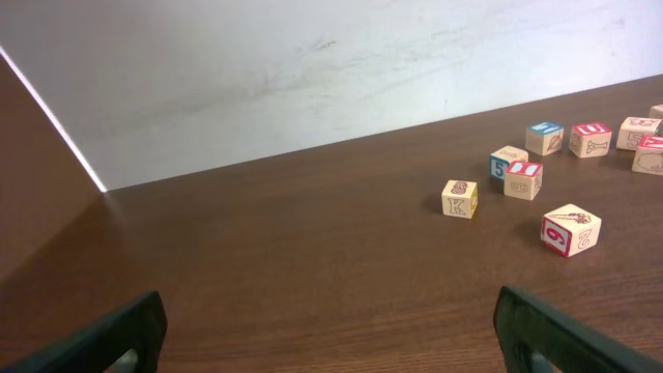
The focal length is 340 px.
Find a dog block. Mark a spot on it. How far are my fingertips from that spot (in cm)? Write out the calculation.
Where the fingertips would meet: pixel (328, 306), depth ≈ 9.5 cm
Dog block: pixel (461, 191), depth ≈ 35.9 cm
Ahead = object depth - fingertip depth = 35.9 - 9.5 = 26.4 cm
Right of the fingertips ≈ 13.9 cm
Down from the fingertips ≈ -3.0 cm
Distance = √(ahead² + right² + down²) = √(26.4² + 13.9² + (-3.0)²) = 30.0 cm
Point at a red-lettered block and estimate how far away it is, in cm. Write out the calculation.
Location: (591, 135)
Opposite edges: (590, 123), (590, 156)
Apparent size = 156 - 123 = 33 px
Actual size ≈ 4.0 cm
Distance from the camera = focal length × actual size / apparent size = 340 × 4.0 / 33 = 41.2 cm
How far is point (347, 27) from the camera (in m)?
0.530
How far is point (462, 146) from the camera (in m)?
0.504
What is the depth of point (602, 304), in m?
0.250
